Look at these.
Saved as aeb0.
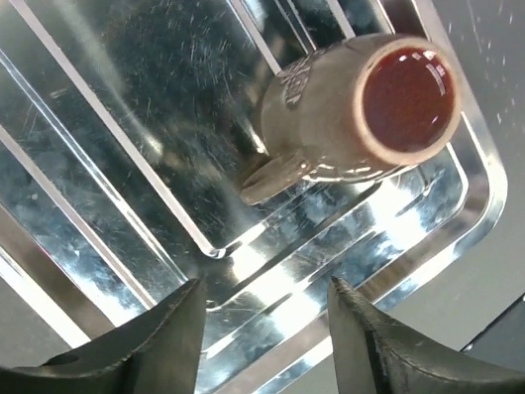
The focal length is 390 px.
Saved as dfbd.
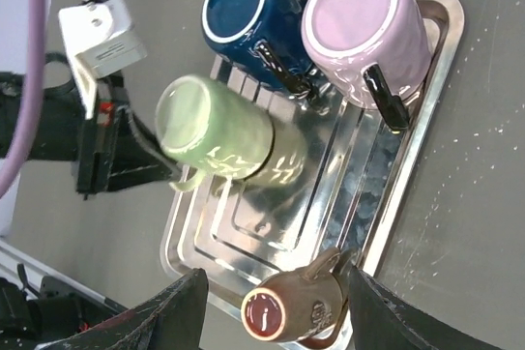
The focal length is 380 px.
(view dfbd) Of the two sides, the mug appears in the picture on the right.
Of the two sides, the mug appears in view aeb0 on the right.
